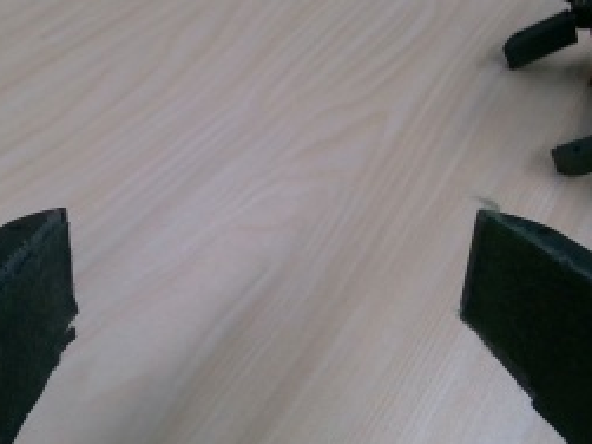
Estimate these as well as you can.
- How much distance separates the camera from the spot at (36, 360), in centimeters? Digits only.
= 7.8
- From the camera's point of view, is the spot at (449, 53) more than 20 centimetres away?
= yes
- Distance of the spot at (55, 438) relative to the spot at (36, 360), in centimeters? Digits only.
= 12.3
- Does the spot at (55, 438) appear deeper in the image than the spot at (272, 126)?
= no
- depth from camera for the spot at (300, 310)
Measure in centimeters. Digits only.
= 22.8
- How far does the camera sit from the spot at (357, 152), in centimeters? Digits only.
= 28.7
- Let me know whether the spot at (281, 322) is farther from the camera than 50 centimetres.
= no
